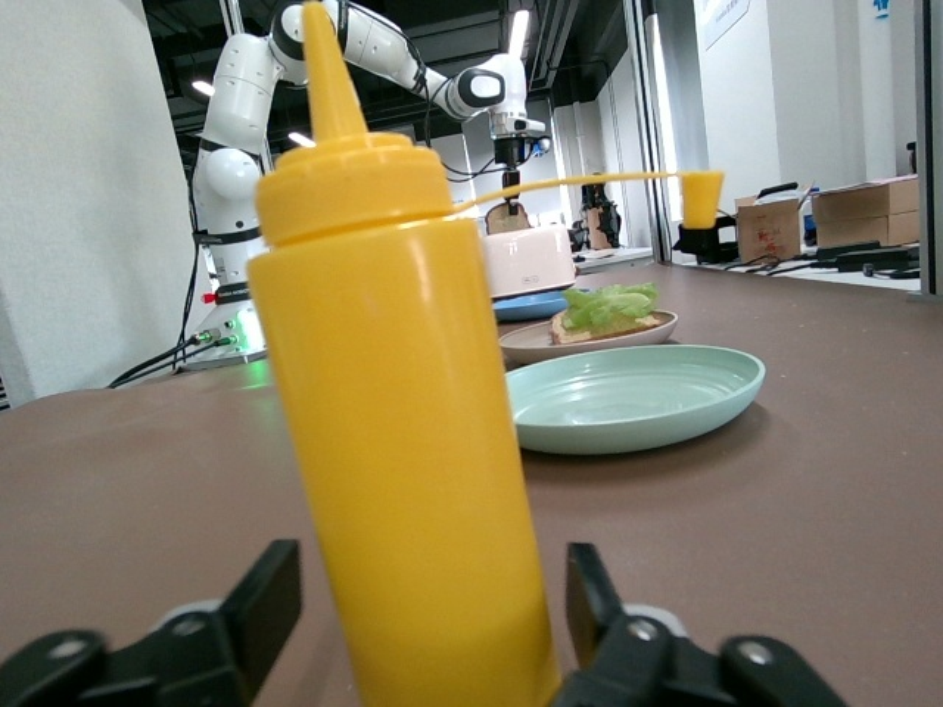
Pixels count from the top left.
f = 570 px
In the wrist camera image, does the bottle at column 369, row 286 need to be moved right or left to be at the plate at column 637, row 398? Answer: right
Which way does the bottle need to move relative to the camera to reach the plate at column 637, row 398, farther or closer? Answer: farther
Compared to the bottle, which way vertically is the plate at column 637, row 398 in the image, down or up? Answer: down
